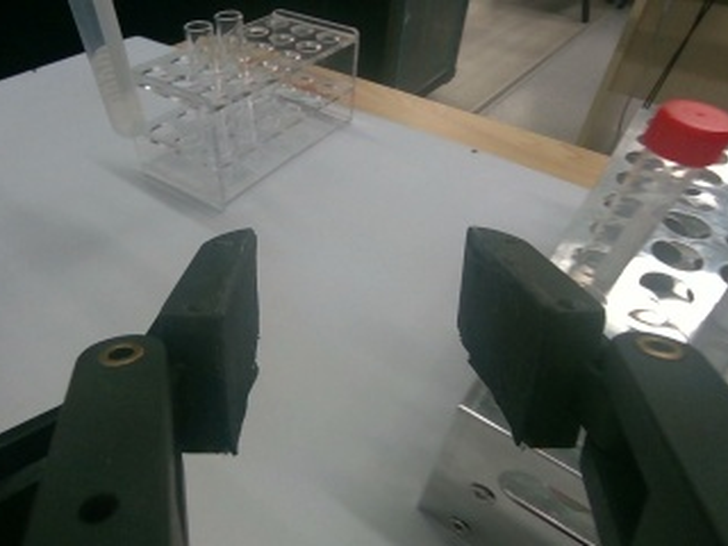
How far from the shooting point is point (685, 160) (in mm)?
147

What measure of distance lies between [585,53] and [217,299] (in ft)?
9.722

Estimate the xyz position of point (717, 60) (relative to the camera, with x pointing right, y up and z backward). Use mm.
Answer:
(819, 495, -1212)

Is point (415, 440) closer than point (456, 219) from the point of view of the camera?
Yes

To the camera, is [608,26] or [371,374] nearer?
[371,374]

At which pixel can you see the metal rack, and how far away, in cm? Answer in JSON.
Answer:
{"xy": [708, 249], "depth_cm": 20.2}

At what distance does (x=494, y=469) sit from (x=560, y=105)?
2.223m

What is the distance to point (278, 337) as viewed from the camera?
245 millimetres

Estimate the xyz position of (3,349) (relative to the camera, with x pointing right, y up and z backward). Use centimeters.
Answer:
(-17.4, -3.7, -22.4)

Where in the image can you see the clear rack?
[242, 96]

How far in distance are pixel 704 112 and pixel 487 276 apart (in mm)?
103

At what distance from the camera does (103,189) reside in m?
0.320

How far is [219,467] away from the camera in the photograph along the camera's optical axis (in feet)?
0.641

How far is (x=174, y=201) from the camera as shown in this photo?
31.8 cm

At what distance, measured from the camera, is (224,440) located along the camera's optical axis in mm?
78

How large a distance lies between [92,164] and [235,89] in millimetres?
134

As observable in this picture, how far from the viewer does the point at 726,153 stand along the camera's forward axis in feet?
0.858

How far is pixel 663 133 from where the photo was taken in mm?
148

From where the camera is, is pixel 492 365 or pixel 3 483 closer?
pixel 3 483
